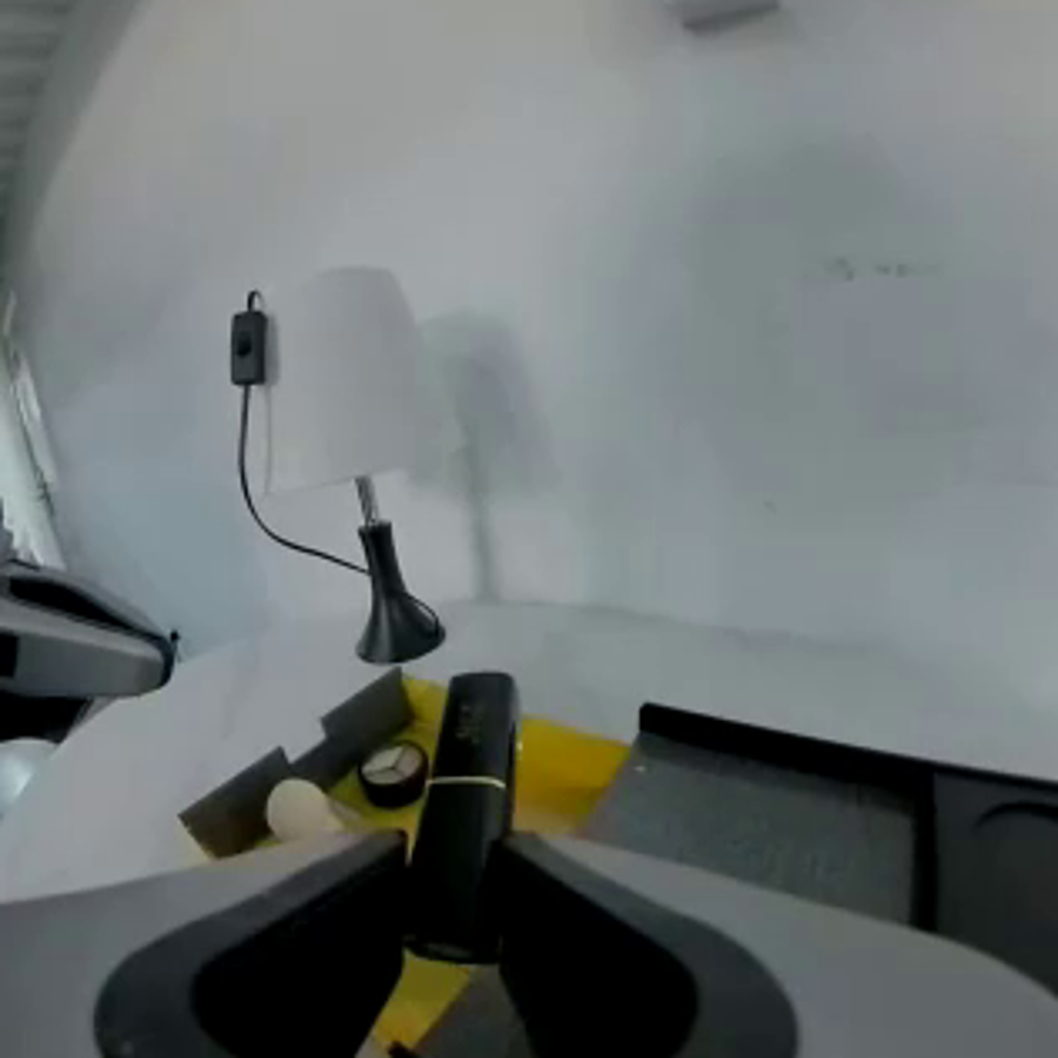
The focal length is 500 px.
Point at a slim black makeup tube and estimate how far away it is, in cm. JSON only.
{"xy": [470, 741], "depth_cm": 13.0}
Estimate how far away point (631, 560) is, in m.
0.503
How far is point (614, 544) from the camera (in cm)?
51.0
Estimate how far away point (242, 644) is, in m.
0.622
